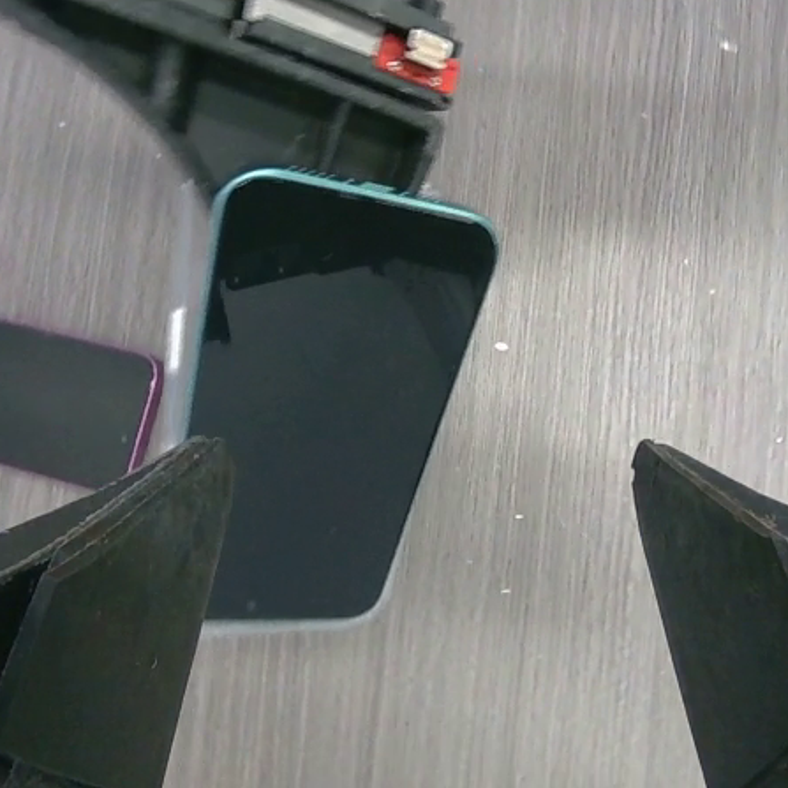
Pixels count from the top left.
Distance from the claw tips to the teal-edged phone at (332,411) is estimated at 49 mm.
